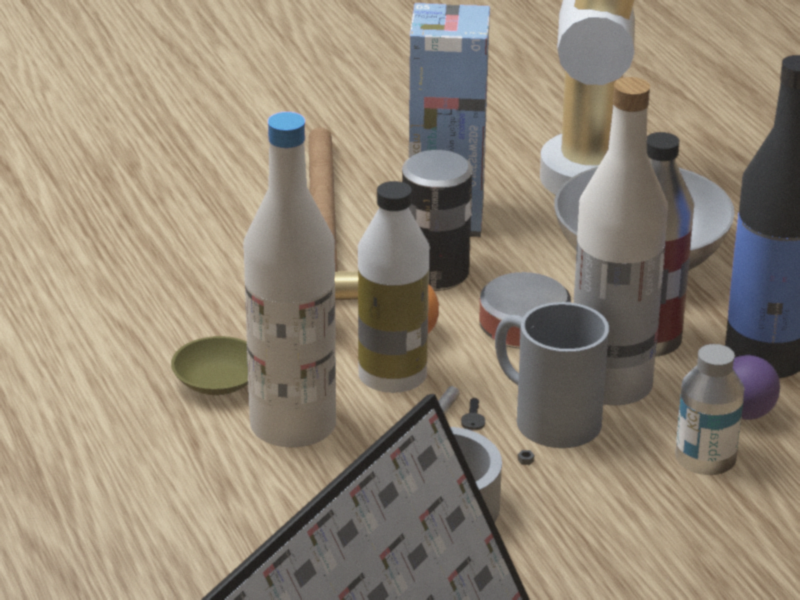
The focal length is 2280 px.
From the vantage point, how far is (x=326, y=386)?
1959 mm

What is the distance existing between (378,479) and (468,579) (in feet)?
0.393

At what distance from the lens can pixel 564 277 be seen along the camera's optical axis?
220.7 centimetres

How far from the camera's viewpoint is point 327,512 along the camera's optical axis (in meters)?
1.628

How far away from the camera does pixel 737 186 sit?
7.725ft

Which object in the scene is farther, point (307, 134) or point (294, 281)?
point (307, 134)

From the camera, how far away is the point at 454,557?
172.2cm

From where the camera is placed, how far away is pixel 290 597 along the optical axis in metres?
1.589

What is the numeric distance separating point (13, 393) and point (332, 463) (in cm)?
30.4

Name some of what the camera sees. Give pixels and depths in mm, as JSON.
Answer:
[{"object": "bowl", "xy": [212, 365], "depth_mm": 2071}, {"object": "key", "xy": [473, 417], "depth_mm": 2008}]

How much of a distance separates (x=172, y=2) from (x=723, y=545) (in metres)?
1.136

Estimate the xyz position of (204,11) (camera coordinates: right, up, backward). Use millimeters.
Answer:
(-230, 339, -2685)

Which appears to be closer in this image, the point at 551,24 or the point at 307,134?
the point at 307,134

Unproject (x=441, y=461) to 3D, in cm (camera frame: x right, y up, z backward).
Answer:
(3.1, -12.2, -172.7)

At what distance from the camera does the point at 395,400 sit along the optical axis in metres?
2.035

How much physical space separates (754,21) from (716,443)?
2.892 feet

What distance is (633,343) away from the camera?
1997 mm

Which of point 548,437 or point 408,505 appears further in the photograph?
point 548,437
